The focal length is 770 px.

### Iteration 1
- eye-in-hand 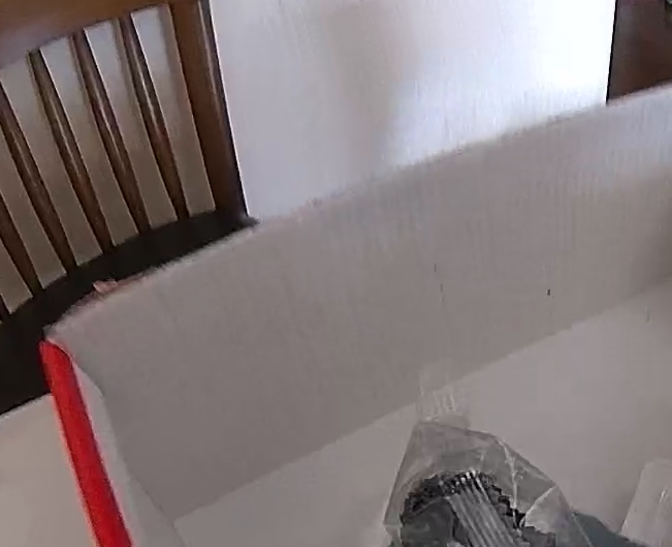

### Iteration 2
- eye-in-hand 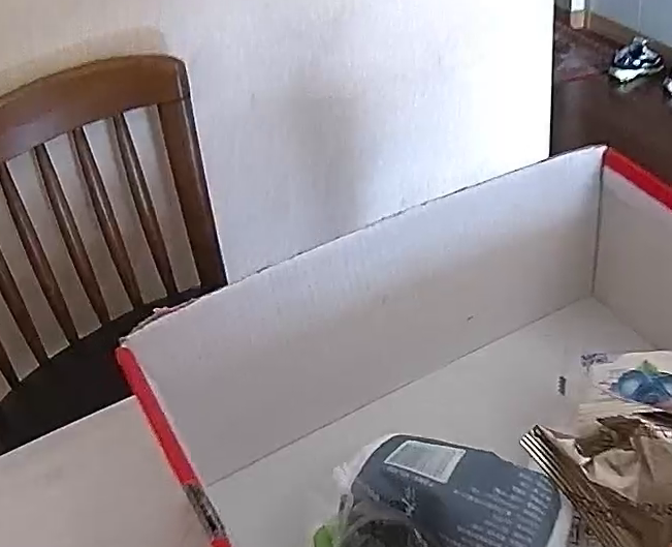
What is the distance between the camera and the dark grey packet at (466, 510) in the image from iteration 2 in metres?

0.303 metres

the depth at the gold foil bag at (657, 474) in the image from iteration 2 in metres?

0.279 metres

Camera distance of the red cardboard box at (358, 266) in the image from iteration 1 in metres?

0.260 metres

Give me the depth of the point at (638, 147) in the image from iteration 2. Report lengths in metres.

2.159 metres

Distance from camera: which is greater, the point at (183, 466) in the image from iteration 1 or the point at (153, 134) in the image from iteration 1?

the point at (153, 134) in the image from iteration 1

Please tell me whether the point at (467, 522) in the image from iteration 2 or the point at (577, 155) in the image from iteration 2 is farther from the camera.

the point at (577, 155) in the image from iteration 2

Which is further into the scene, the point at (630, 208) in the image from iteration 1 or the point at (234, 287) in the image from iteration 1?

the point at (630, 208) in the image from iteration 1

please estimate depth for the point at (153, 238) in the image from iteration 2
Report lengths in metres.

1.060 metres

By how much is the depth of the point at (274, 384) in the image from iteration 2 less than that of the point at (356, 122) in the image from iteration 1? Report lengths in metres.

0.706 metres

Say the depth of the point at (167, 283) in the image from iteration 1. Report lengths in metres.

0.230 metres

